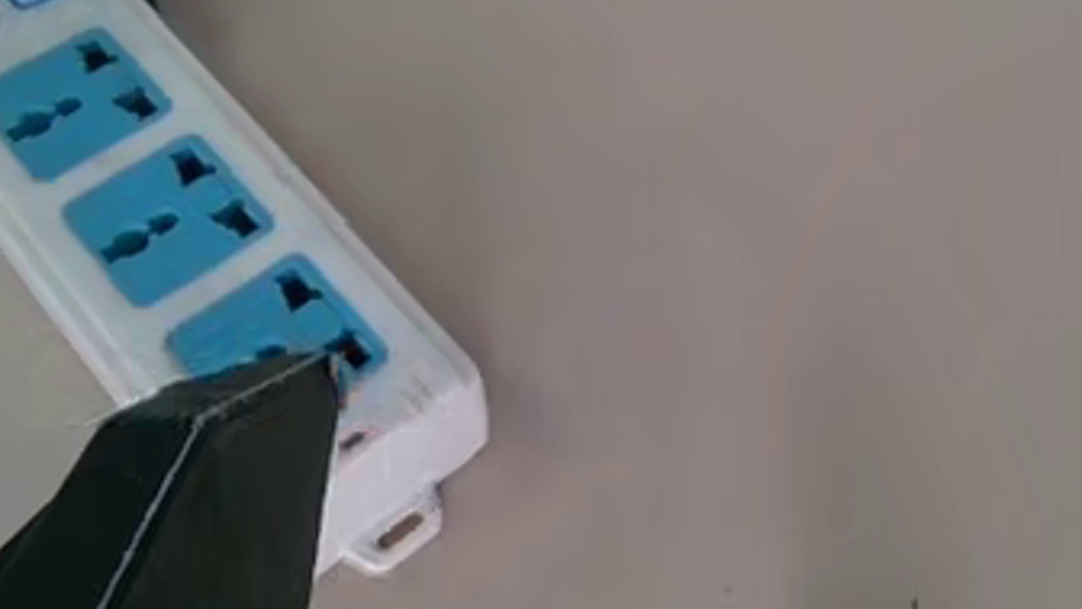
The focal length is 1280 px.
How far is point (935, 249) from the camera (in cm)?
30.0
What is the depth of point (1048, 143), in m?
0.32
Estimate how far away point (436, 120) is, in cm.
31.0
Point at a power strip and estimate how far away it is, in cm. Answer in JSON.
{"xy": [156, 223], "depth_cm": 24.7}
